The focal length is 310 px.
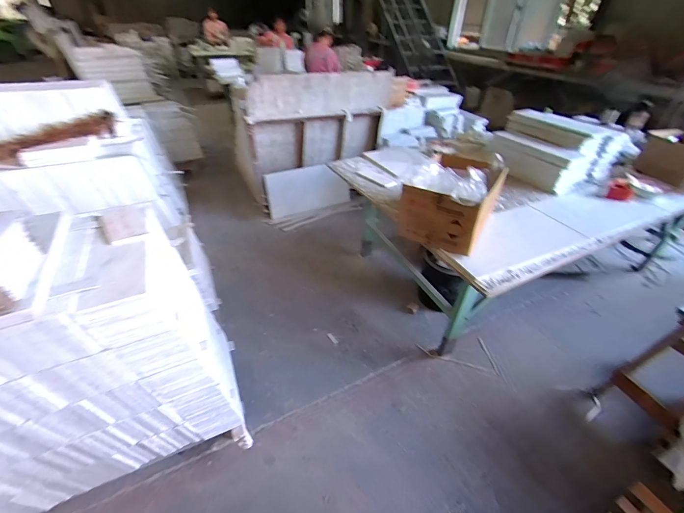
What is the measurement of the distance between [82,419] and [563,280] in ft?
7.905

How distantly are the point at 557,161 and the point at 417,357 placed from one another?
45.00 inches

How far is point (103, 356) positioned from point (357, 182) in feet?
3.977

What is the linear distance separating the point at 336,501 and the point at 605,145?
1.925 metres

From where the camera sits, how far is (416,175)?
1152 mm

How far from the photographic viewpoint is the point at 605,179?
147.4 centimetres

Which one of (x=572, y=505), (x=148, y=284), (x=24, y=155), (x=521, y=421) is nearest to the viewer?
(x=148, y=284)

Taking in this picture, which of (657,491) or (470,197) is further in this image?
(657,491)

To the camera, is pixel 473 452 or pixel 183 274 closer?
pixel 183 274

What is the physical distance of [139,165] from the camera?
77.63 inches

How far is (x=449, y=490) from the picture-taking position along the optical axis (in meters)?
1.222

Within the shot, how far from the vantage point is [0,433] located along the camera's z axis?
78.8 centimetres

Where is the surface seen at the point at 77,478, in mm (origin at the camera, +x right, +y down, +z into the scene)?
(-858, 719, 1006)

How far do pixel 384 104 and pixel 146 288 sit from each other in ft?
7.951

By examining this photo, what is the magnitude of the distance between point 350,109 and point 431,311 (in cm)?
165.9

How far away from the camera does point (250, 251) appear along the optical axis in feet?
7.143

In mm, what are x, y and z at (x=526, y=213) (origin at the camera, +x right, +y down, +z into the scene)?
(759, -176, 1277)

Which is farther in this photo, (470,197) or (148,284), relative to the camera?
(470,197)

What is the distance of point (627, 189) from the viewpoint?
139.7 cm

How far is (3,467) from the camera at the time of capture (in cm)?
86.2

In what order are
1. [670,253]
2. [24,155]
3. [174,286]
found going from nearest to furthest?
[174,286]
[24,155]
[670,253]

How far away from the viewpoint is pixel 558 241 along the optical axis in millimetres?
1211

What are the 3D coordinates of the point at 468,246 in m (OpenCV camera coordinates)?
(0.431, -0.033, 1.060)
